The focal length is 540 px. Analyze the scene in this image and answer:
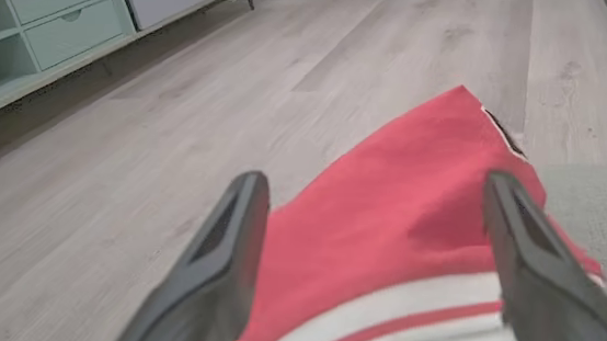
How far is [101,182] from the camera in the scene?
1.411 metres

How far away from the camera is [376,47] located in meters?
1.908

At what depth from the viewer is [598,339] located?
6.5 centimetres

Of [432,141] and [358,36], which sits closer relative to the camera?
[432,141]

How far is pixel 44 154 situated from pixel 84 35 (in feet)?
1.622

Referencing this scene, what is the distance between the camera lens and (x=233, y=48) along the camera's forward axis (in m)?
2.276

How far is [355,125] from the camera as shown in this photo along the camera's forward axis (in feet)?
4.512

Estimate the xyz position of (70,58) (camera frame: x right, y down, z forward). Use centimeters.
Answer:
(-77.3, -37.7, 188.6)

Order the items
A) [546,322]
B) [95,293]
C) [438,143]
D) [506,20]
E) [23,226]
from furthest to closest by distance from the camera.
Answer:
[506,20] → [23,226] → [95,293] → [438,143] → [546,322]

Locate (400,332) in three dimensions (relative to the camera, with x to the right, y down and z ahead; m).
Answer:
(0.028, 0.047, 0.154)

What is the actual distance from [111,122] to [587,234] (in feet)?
5.542

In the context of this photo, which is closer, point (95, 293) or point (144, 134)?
point (95, 293)

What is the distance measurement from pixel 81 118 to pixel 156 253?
96.8cm

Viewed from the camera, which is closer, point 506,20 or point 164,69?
point 506,20

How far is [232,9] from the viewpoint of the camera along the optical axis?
2984 millimetres

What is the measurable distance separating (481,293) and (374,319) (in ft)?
0.113

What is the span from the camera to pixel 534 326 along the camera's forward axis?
0.079m

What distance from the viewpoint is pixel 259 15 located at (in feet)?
8.936

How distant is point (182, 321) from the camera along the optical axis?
0.075 m

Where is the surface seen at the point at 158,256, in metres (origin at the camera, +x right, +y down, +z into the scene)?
(-0.270, 0.162, 1.069)

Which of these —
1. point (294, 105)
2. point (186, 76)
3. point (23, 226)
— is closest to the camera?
point (23, 226)

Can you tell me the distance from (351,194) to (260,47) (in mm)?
2083

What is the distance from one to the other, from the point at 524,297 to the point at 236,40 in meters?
2.421
